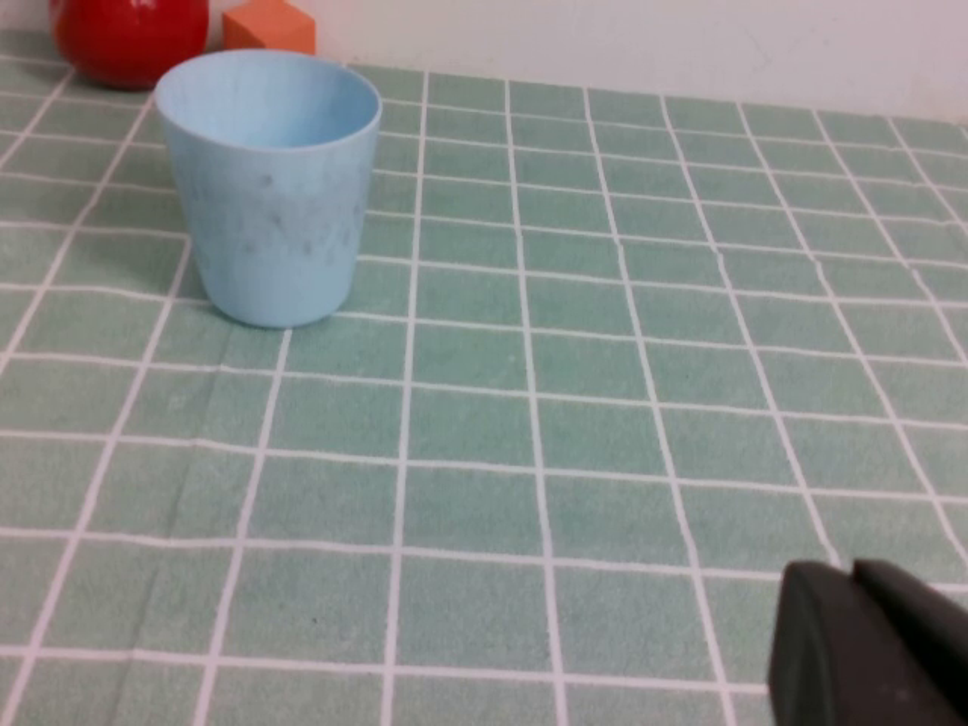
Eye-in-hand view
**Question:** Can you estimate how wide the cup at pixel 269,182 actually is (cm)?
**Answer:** 7.1 centimeters

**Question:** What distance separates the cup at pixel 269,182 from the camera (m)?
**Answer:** Estimated at 0.315 meters.

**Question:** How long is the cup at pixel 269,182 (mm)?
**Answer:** close to 106 millimeters

